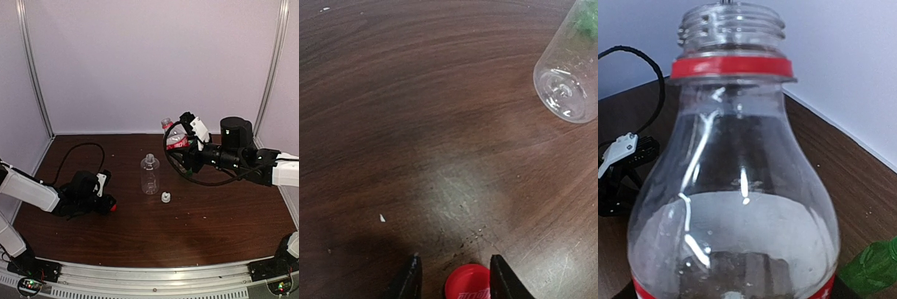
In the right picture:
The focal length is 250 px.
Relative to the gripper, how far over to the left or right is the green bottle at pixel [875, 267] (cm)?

right by 15.9 centimetres

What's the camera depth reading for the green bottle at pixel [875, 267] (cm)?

approx. 21.3 centimetres

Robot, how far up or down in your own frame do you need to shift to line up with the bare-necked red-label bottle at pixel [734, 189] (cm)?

up by 4.5 centimetres

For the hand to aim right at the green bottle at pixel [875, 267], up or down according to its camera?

down

